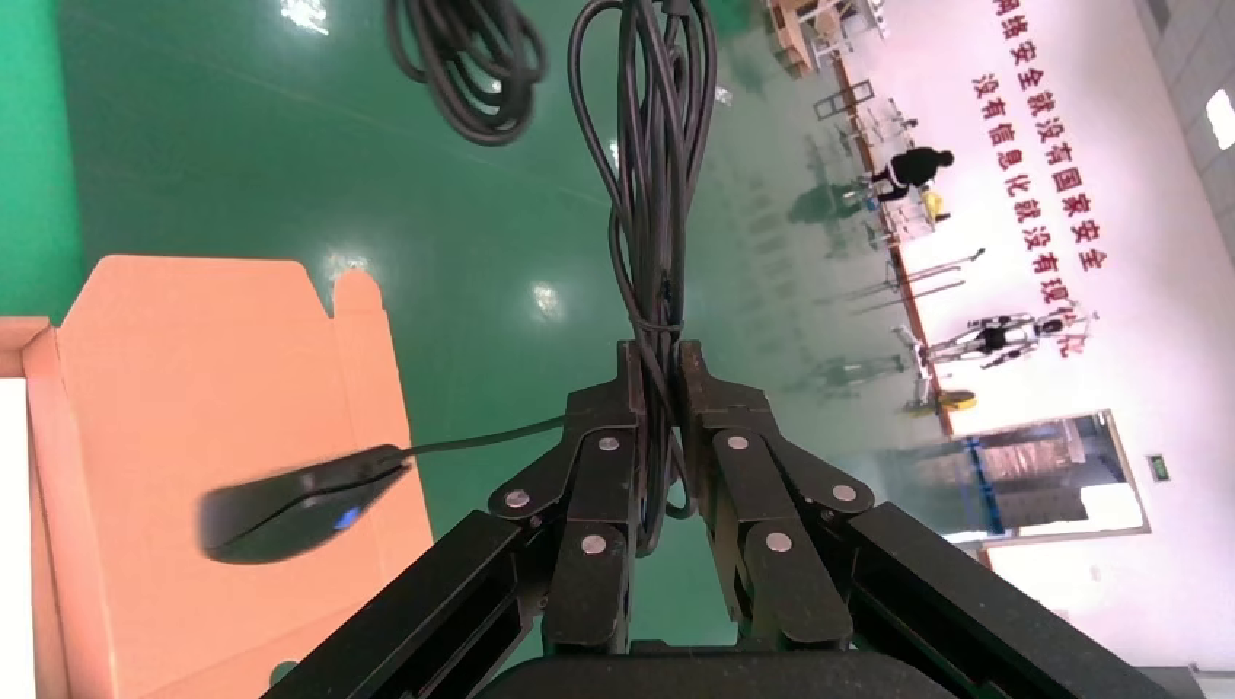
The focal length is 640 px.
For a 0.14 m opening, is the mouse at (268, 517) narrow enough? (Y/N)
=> Y
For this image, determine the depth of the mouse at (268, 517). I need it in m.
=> 0.442 m
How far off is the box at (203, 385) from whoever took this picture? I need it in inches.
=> 16.8 in
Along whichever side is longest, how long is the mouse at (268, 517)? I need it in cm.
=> 13.6 cm
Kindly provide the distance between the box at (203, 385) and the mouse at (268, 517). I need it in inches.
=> 4.0 in
